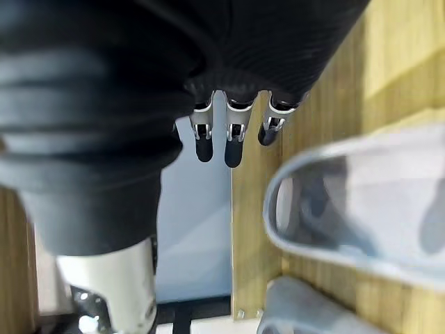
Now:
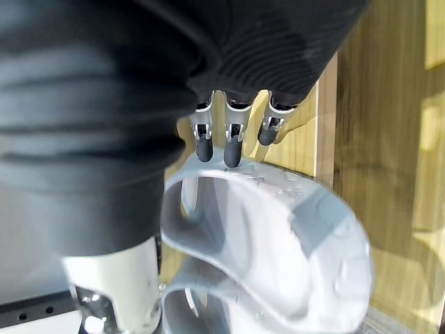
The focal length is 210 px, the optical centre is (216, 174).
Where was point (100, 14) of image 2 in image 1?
on the gripper
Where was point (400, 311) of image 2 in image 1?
out of view
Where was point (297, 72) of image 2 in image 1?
on the gripper
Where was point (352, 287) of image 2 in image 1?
out of view
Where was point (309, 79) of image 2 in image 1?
on the gripper
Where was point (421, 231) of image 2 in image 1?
out of view
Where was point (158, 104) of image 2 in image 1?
on the gripper
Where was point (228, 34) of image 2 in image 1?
on the gripper
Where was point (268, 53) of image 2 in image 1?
on the gripper
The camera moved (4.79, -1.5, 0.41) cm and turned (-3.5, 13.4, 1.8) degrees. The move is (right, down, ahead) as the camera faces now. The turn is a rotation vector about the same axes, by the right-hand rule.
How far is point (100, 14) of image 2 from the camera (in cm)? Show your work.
In image 1: it moves with the camera, so can't triangulate
Estimated depth ~ 3.3 cm
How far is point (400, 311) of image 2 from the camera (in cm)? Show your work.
In image 1: out of view, so can't triangulate
Estimated depth ~ 22.4 cm
